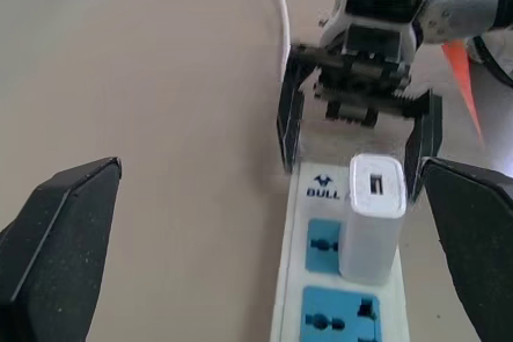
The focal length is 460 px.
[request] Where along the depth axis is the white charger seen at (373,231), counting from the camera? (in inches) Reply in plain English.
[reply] It's 7.6 inches away.
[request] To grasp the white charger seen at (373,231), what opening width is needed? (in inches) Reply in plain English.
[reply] 0.9 inches
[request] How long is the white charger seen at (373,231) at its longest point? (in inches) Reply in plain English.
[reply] I'd say 2.4 inches.
